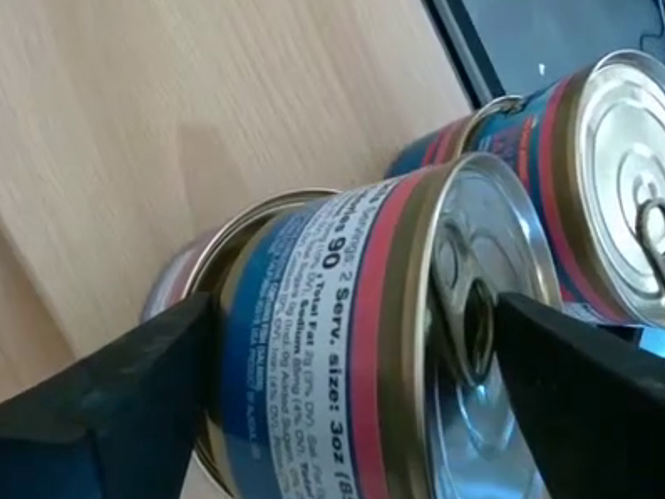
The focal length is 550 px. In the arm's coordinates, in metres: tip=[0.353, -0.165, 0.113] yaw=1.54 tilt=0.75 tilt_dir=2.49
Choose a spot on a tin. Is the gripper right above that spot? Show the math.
Tin: at (389, 349)
Spot straight below the gripper: (357, 321)
Offset right in the picture ≈ -0.014 m (measured parallel to the ground, though from here the point appears right of the landing spot)
Offset up in the picture ≈ -0.005 m
Picture right, in the arm's axes = (cos(yaw), sin(yaw)) = (cos(1.54), sin(1.54)) = (0.031, 1.000)
Picture up, in the arm's axes = (-sin(yaw), cos(yaw)) = (-1.000, 0.031)
Move = offset right × picture right + offset up × picture up = -0.014 × (0.031, 1.000) + (-0.005) × (-1.000, 0.031) = (0.005, -0.014) m
Target = tip + move = (0.353, -0.165) + (0.005, -0.014) = (0.358, -0.179) m
Length of the move = √(0.005² + (-0.014)²) = 0.015 m
Lined up (within 0.02 m)? 0.015 < 0.02, so yes
